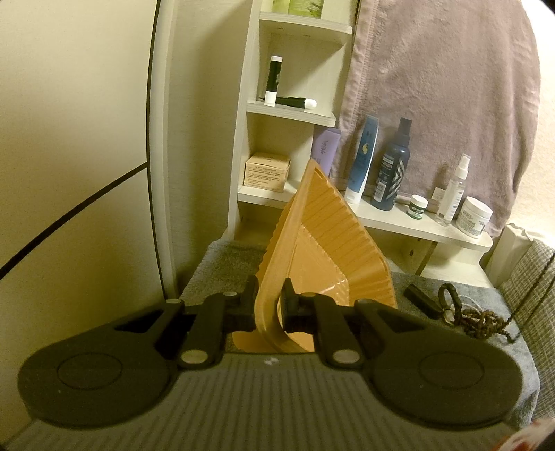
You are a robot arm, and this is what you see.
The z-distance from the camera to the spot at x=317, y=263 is 13 in.
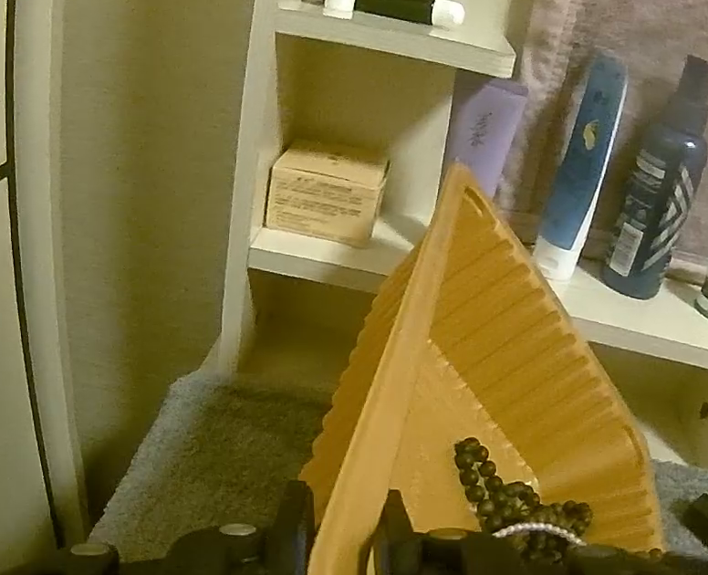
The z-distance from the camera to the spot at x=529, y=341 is 14 in.
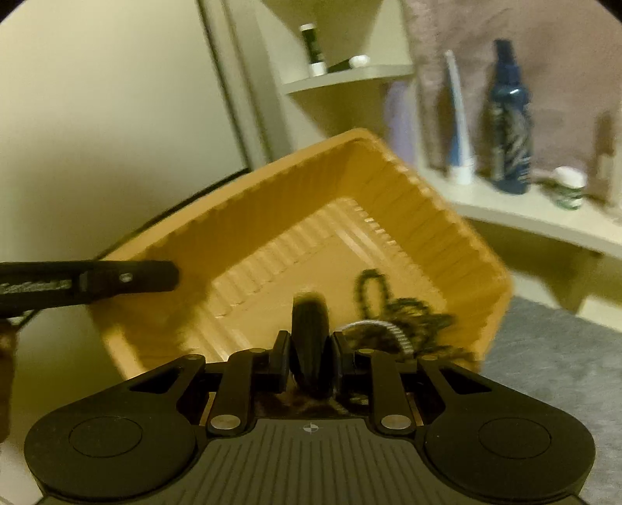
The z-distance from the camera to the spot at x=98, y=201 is 13 in.
